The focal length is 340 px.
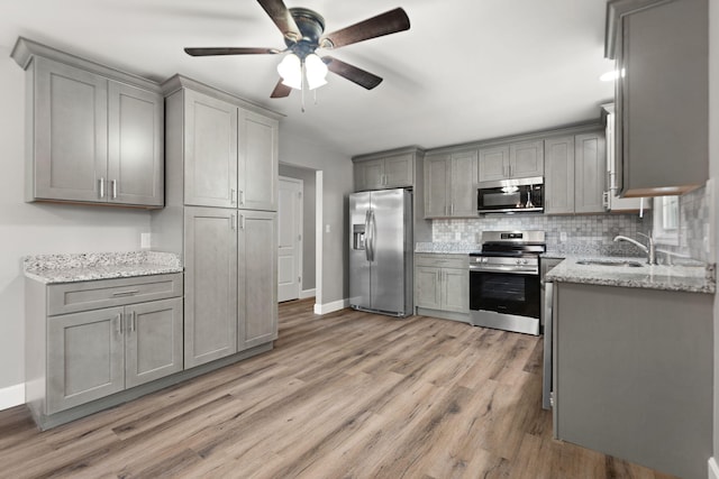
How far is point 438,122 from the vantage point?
3711 millimetres

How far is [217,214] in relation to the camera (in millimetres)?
2777

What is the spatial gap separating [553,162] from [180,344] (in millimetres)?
4217

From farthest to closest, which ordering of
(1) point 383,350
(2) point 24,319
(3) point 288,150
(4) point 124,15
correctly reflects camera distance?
1. (3) point 288,150
2. (1) point 383,350
3. (2) point 24,319
4. (4) point 124,15

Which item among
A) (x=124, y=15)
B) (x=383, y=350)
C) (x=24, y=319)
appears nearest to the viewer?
(x=124, y=15)

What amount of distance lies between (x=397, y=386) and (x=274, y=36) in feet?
8.29

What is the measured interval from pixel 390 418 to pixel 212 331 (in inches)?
62.7

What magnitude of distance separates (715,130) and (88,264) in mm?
3768

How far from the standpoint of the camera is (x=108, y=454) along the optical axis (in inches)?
67.7

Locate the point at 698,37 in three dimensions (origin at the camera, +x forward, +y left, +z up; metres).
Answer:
(1.56, -1.57, 0.94)

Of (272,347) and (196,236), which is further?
(272,347)

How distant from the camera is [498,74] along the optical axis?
2.59 metres

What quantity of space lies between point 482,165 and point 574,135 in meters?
1.04

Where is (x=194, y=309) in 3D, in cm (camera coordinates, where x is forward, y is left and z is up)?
(264, 129, -55)

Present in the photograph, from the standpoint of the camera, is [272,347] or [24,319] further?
[272,347]

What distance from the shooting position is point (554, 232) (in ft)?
13.7

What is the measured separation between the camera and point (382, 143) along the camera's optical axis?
455 centimetres

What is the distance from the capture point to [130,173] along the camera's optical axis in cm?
252

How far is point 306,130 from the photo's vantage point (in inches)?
158

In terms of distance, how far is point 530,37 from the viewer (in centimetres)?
211

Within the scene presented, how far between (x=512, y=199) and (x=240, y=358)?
11.5ft

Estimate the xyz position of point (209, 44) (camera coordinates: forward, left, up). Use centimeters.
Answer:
(220, 98, 128)
